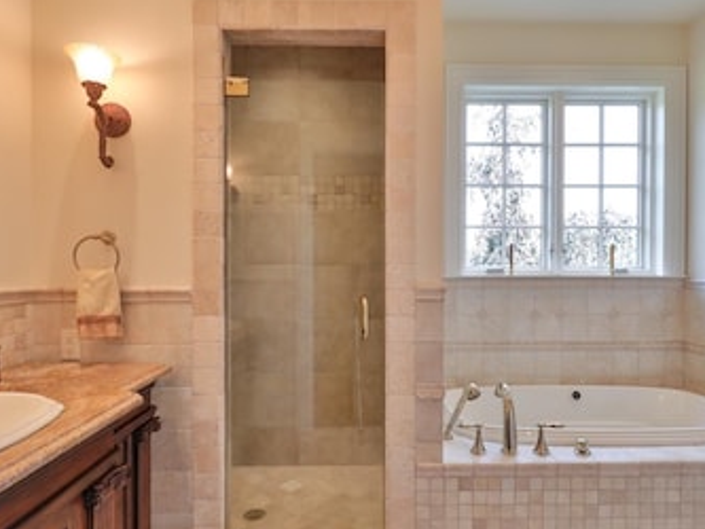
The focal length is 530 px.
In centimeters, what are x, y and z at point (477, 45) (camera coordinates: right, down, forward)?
(75, -130, 312)

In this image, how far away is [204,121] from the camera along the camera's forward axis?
78.9 inches

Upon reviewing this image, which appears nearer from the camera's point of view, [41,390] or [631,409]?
[41,390]

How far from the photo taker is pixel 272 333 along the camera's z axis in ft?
7.75

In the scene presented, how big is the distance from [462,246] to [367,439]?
4.61ft

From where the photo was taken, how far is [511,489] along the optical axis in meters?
1.95

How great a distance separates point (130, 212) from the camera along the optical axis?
2.02 meters

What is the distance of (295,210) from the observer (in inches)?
92.6

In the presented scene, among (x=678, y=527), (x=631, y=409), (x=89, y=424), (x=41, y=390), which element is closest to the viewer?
(x=89, y=424)

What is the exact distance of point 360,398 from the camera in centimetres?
227

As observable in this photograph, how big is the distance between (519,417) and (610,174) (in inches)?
62.4

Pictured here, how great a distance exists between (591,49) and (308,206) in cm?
205

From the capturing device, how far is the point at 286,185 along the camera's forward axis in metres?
2.35

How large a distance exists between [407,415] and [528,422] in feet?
4.15

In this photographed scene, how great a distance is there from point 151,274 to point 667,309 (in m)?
2.87

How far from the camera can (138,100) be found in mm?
2011

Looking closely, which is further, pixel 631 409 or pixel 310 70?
pixel 631 409

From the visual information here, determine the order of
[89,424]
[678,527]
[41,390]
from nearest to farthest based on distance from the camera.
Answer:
[89,424] < [41,390] < [678,527]

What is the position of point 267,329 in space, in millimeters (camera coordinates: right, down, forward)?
(-370, 290, 2355)

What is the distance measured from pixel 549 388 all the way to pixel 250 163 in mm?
2079

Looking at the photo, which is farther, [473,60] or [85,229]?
[473,60]

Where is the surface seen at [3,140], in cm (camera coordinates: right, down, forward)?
(-120, -43, 186)

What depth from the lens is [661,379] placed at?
3.07 metres
